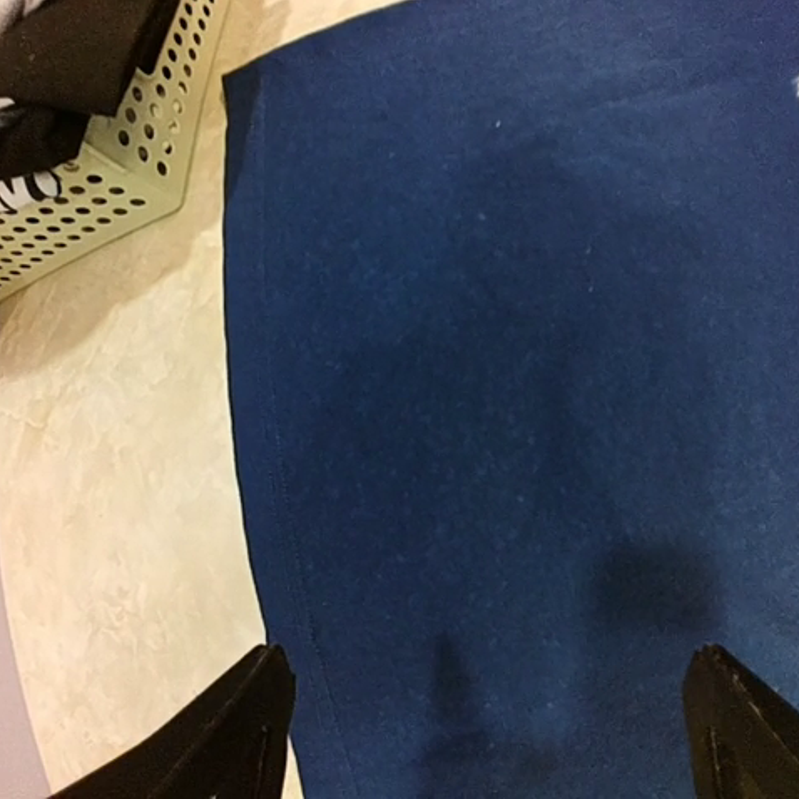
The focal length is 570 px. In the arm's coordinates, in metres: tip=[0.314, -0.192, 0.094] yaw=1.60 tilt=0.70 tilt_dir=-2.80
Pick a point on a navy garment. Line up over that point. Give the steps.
Navy garment: at (580, 415)
Going straight down, the gripper lands at: (557, 609)
Offset right in the image ≈ 0.009 m
Offset up in the image ≈ 0.065 m
Image right, in the arm's axes = (cos(yaw), sin(yaw)) = (cos(1.60), sin(1.60)) = (-0.029, 1.000)
Image up, in the arm's axes = (-sin(yaw), cos(yaw)) = (-1.000, -0.029)
Move = offset right × image right + offset up × image up = 0.009 × (-0.029, 1.000) + 0.065 × (-1.000, -0.029) = (-0.065, 0.007) m
Goal = tip + move = (0.314, -0.192) + (-0.065, 0.007) = (0.249, -0.185) m
Distance to move = √((-0.065)² + 0.007²) = 0.065 m
Lined up before the move (within 0.02 m)? 0.065 ≥ 0.02, so no
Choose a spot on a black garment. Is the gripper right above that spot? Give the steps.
Black garment: at (61, 71)
Going straight down, the gripper lands at: (557, 609)
Offset right in the image ≈ -0.164 m
Offset up in the image ≈ 0.185 m
Image right, in the arm's axes = (cos(yaw), sin(yaw)) = (cos(1.60), sin(1.60)) = (-0.029, 1.000)
Image up, in the arm's axes = (-sin(yaw), cos(yaw)) = (-1.000, -0.029)
Move = offset right × image right + offset up × image up = -0.164 × (-0.029, 1.000) + 0.185 × (-1.000, -0.029) = (-0.180, -0.169) m
Goal = tip + move = (0.314, -0.192) + (-0.180, -0.169) = (0.134, -0.361) m
Distance to move = √((-0.180)² + (-0.169)²) = 0.247 m
Lined up (within 0.02 m)? 0.247 ≥ 0.02, so no
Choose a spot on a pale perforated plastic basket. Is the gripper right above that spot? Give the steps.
Pale perforated plastic basket: at (127, 176)
Going straight down, the gripper lands at: (557, 609)
Offset right in the image ≈ -0.193 m
Offset up in the image ≈ 0.183 m
Image right, in the arm's axes = (cos(yaw), sin(yaw)) = (cos(1.60), sin(1.60)) = (-0.029, 1.000)
Image up, in the arm's axes = (-sin(yaw), cos(yaw)) = (-1.000, -0.029)
Move = offset right × image right + offset up × image up = -0.193 × (-0.029, 1.000) + 0.183 × (-1.000, -0.029) = (-0.177, -0.198) m
Goal = tip + move = (0.314, -0.192) + (-0.177, -0.198) = (0.137, -0.390) m
Distance to move = √((-0.177)² + (-0.198)²) = 0.266 m
Lined up (within 0.02 m)? 0.266 ≥ 0.02, so no
